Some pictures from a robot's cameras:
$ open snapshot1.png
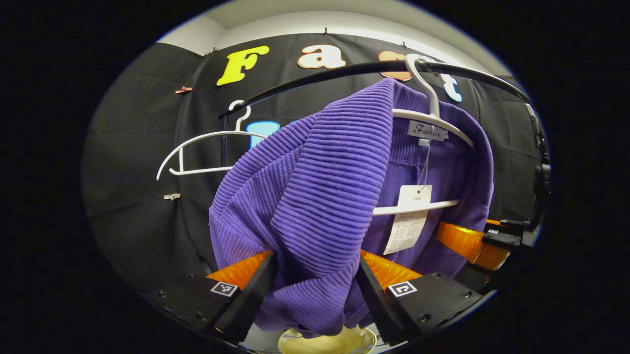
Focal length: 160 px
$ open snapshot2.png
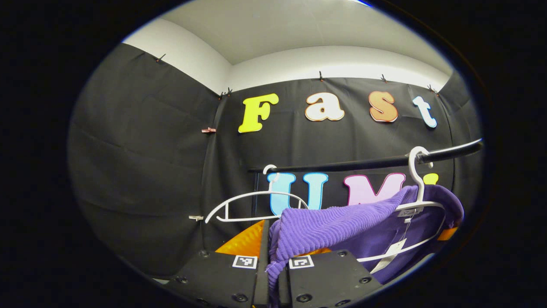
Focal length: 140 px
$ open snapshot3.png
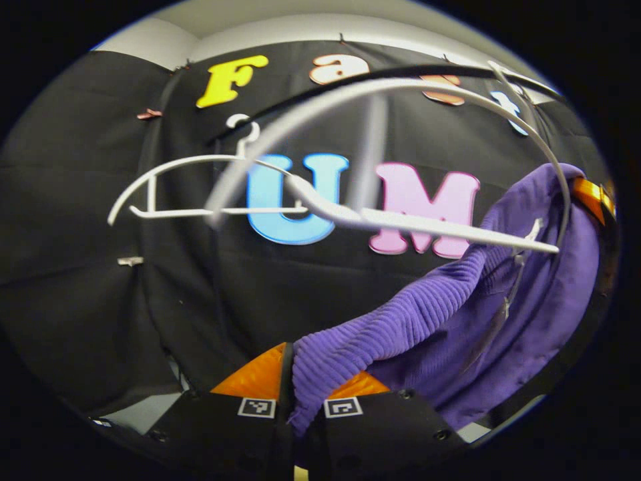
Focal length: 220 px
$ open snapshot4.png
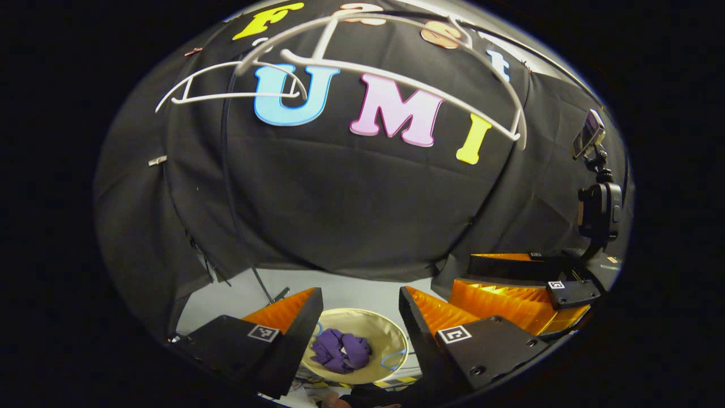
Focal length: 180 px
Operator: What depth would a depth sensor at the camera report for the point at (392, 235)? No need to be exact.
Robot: 851 mm
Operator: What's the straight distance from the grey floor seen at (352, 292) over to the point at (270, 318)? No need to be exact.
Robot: 901 mm
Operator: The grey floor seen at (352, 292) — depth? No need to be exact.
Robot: 868 mm
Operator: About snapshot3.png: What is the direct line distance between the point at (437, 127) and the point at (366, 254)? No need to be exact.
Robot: 549 mm
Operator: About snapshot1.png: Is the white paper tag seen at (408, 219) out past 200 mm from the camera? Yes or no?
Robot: no
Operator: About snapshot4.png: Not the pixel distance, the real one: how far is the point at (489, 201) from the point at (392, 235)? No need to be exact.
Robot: 589 mm
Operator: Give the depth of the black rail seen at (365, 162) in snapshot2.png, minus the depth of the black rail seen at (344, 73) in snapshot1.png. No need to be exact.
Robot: 46 mm
